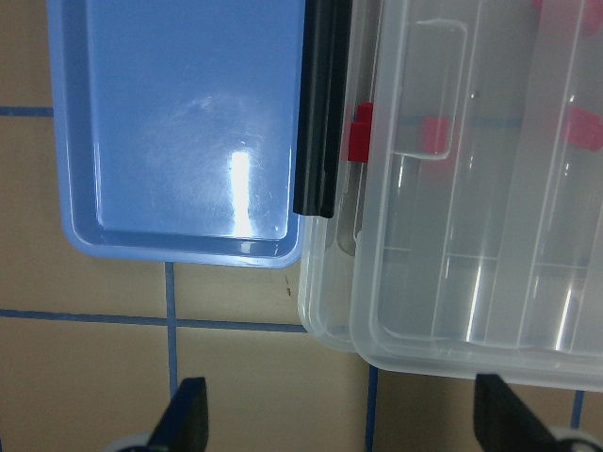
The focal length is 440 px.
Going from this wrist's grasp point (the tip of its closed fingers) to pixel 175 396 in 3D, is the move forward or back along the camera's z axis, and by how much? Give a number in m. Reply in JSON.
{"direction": "back", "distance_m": 0.029}

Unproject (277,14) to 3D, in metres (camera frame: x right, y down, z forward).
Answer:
(-0.026, -0.211, 0.432)

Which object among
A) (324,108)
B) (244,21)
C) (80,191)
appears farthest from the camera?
(80,191)

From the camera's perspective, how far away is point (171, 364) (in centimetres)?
52.7

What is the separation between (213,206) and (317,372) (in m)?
0.23

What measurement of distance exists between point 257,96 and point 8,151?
28.4cm

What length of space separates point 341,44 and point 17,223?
1.430 ft

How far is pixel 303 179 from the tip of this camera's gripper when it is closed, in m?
0.15

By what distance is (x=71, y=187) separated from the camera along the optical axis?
0.46m

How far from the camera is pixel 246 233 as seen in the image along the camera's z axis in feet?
1.59

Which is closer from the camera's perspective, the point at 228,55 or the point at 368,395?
the point at 228,55

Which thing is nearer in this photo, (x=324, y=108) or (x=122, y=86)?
(x=324, y=108)

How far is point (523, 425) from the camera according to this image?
0.367 feet

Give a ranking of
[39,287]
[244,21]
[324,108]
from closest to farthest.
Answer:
[324,108]
[244,21]
[39,287]

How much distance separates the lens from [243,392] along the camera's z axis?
52.9cm

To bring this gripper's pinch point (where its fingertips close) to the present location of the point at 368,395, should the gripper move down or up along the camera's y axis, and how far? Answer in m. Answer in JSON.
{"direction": "down", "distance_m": 0.142}

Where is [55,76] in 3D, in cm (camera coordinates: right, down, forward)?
(-24.8, -15.0, 43.4)

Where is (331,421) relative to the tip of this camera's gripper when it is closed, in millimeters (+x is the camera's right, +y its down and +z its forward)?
(21, 178, 371)

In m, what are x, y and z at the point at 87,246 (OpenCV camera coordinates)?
(-0.232, 0.020, 0.467)

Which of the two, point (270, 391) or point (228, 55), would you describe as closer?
point (228, 55)

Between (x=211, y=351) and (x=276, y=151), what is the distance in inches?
9.82

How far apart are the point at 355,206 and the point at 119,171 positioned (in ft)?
0.85

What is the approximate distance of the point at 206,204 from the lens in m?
0.48

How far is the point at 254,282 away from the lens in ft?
1.63

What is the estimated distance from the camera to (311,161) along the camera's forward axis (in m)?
0.28

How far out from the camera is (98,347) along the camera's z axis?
0.53 m

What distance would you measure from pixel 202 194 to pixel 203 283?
104 millimetres
